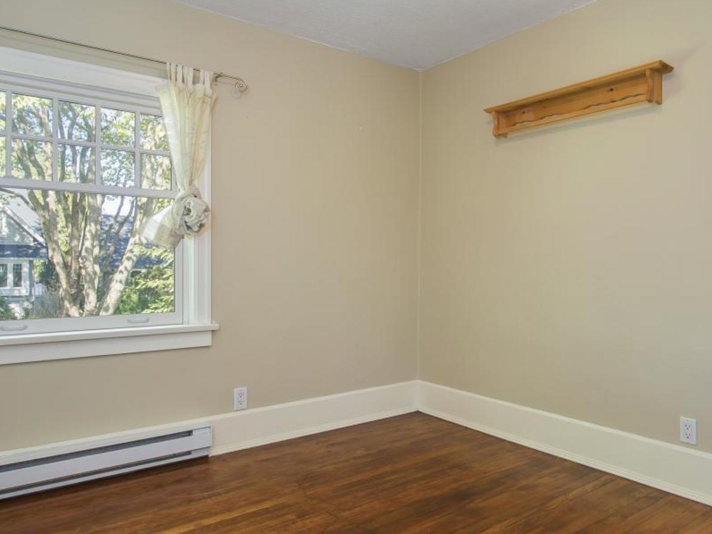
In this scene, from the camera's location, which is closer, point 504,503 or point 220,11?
point 504,503

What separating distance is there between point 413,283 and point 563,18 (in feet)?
7.06

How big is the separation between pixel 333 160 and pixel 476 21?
131cm

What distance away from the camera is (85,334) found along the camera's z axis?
2985mm

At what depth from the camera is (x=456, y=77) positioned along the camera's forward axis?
4.10m

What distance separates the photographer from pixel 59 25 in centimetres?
291

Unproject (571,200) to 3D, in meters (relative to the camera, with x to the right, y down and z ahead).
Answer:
(1.31, -0.41, 3.31)

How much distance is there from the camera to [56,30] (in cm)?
290

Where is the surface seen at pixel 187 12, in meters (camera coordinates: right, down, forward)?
(-1.01, -1.53, 3.31)

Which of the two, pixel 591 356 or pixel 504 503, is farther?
pixel 591 356

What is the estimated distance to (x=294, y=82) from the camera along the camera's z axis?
12.3 feet

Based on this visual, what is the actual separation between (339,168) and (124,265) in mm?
1600

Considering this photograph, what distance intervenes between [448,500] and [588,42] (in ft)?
8.80

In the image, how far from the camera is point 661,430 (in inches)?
114

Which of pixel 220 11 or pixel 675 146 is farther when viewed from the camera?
pixel 220 11

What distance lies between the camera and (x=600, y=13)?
3129mm

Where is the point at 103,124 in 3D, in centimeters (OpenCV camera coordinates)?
(-143, -81, 315)

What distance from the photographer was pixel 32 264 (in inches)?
115

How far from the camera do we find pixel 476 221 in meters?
3.94

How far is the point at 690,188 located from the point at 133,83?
121 inches

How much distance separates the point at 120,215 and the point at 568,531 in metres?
2.82
